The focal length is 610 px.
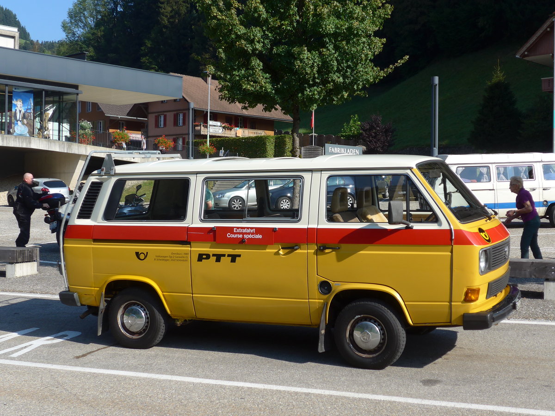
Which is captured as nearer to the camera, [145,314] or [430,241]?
[430,241]

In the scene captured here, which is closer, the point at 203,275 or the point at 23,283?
the point at 203,275

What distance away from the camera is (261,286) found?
6215mm

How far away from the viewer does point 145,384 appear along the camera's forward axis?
18.6 ft

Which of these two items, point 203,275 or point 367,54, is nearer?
point 203,275

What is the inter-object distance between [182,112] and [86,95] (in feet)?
82.3

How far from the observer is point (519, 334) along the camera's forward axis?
23.6 feet

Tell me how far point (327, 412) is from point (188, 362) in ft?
6.61

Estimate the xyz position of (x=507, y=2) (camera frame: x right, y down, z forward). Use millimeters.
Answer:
(26370, -23614, 69438)

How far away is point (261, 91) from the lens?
16562mm

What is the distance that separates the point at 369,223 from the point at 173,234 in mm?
2119

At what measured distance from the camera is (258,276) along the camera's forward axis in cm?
622

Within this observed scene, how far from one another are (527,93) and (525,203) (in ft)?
178

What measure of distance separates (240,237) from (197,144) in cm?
5165

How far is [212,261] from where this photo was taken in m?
6.40

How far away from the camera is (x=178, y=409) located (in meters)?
4.98

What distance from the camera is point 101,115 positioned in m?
75.5

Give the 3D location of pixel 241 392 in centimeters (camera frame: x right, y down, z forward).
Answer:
(-32, 164, 536)

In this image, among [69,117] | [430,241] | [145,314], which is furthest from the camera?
[69,117]

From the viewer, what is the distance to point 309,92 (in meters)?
16.5

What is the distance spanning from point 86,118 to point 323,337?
254 feet

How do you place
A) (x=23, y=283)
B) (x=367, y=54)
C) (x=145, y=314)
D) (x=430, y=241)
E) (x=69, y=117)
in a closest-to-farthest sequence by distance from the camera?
1. (x=430, y=241)
2. (x=145, y=314)
3. (x=23, y=283)
4. (x=367, y=54)
5. (x=69, y=117)

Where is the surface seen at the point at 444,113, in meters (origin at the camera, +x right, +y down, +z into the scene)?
(17.61, -10.04, 64.00)
